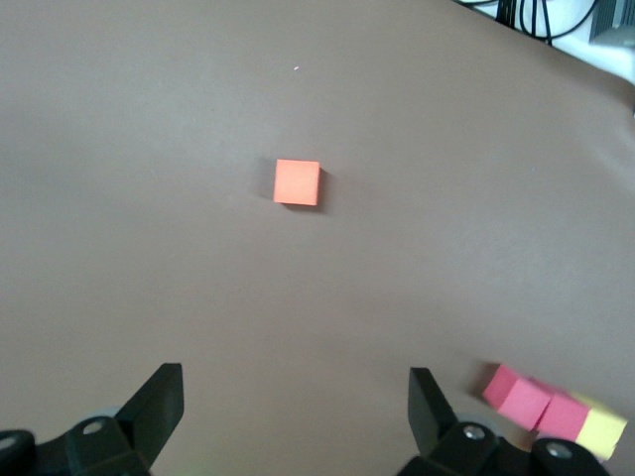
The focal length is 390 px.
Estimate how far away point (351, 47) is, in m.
0.60
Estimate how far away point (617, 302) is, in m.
0.61
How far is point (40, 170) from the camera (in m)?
0.62
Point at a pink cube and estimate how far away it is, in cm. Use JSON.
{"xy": [512, 394], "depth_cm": 56.4}
